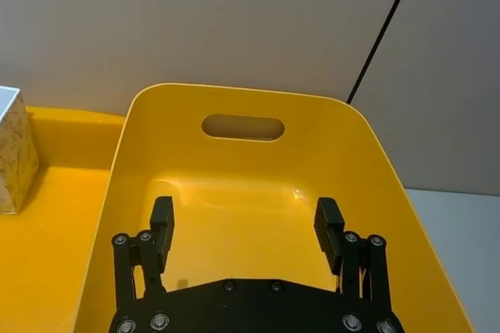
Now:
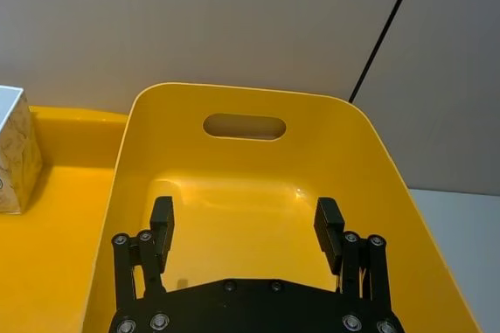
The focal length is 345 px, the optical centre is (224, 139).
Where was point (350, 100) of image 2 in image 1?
[349, 101]
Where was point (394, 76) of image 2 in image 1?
[393, 76]
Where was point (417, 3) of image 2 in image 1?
[415, 2]
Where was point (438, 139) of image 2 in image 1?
[436, 140]
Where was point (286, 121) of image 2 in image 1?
[284, 122]
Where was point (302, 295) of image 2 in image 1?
on the gripper
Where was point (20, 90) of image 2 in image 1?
[17, 90]
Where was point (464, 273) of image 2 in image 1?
[463, 274]
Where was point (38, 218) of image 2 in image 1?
[33, 219]
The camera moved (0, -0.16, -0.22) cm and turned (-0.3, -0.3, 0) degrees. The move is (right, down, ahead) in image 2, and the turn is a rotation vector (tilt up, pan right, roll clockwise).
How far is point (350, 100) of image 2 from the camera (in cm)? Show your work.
In image 1: (349, 101)
Lens distortion: small
With the camera's turn undone = (349, 101) rotated by (0.3, 0.3, 0) degrees = (351, 99)
Shift in x = 351 - 350 = 1 px, too small to triangulate
Depth: about 32.6 cm
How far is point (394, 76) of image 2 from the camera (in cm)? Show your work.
In image 1: (393, 76)
Lens distortion: small
With the camera's turn undone = (393, 76) rotated by (0.3, 0.3, 0) degrees = (395, 74)
Shift in y = 74 - 76 = -2 px, too small to triangulate
Depth: about 30.5 cm
